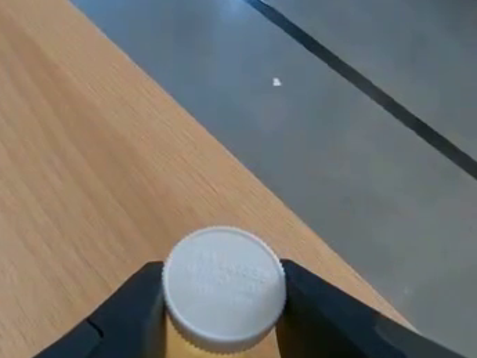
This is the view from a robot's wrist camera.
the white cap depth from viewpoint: 9 cm
